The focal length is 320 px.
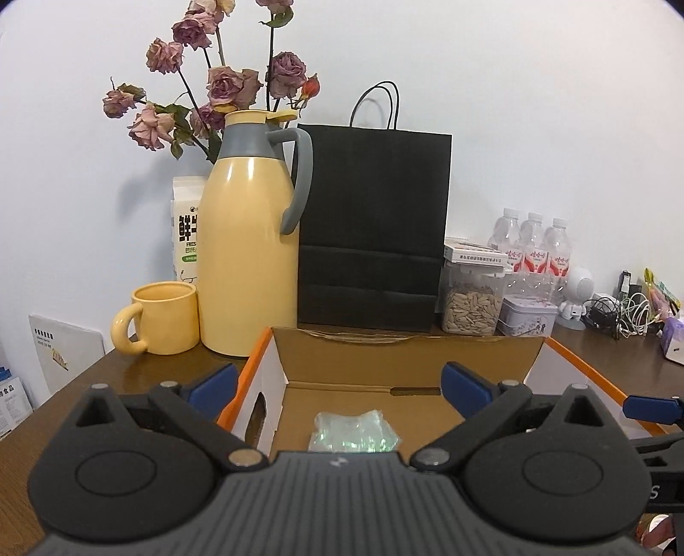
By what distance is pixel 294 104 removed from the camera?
35.1 cm

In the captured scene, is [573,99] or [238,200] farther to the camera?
[573,99]

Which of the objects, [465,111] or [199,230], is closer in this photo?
[199,230]

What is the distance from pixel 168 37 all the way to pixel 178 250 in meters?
0.560

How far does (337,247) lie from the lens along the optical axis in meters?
0.507

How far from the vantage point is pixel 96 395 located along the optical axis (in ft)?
0.236

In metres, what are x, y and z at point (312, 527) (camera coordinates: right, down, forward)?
(-0.004, 0.039, 0.041)

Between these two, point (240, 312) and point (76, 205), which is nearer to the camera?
point (240, 312)

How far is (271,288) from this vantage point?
0.385m

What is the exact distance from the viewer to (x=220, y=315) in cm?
37.8

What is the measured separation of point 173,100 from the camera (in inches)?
21.51

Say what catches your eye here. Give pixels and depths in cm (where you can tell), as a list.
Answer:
- tin (528, 314): 48.9 cm
- black paper bag (372, 231): 49.6 cm
- open cardboard box (406, 355): 32.8 cm
- yellow thermos jug (248, 265): 36.5 cm
- yellow mug (164, 319): 35.9 cm
- iridescent plastic packet (352, 432)

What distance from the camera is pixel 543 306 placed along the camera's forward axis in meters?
0.494

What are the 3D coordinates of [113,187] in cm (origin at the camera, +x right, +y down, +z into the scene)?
(-54.7, -23.6, 60.0)

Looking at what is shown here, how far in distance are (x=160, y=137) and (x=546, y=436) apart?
51.5cm

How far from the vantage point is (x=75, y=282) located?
2.182 ft

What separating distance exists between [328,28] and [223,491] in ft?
2.370

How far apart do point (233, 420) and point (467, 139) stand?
61.3 cm
